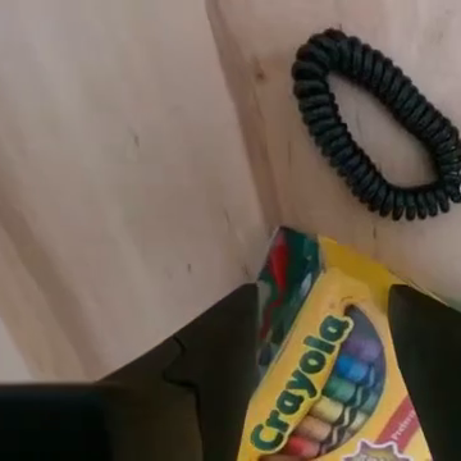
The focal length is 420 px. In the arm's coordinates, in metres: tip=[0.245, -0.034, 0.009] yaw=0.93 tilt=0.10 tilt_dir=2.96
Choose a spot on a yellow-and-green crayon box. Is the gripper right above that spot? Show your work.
Yellow-and-green crayon box: at (323, 372)
Going straight down, the gripper lands at: (327, 306)
Error right in the image ≈ -0.001 m
Error up in the image ≈ -0.018 m
Image right, in the arm's axes = (cos(yaw), sin(yaw)) = (cos(0.93), sin(0.93)) = (0.598, 0.802)
Image up, in the arm's axes = (-sin(yaw), cos(yaw)) = (-0.802, 0.598)
Move = error right × image right + error up × image up = -0.001 × (0.598, 0.802) + (-0.018) × (-0.802, 0.598) = (0.014, -0.012) m
Target = tip + move = (0.245, -0.034) + (0.014, -0.012) = (0.259, -0.046) m
Length of the move = √(0.014² + (-0.012)²) = 0.018 m
Lined up (within 0.02 m)? 0.018 < 0.02, so yes
